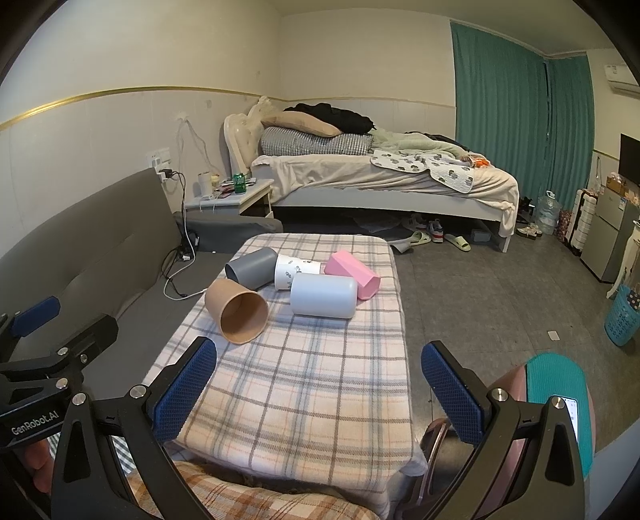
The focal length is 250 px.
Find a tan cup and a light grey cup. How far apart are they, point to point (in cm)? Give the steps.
Tan cup: at (237, 311), depth ≈ 42.9 cm
Light grey cup: at (323, 296), depth ≈ 38.1 cm
Gap across the image ≈ 16.0 cm
Depth gap = 42.9 − 38.1 = 4.8 cm
Straight-line distance = √(gap across the image² + depth gap²) = √(16.0² + 4.8²) = 16.7 cm
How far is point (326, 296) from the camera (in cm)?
38.0
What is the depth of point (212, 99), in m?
1.265
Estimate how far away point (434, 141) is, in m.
1.670
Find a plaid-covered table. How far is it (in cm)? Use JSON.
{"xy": [304, 384], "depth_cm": 30.7}
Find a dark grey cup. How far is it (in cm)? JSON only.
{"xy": [251, 268], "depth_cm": 45.9}
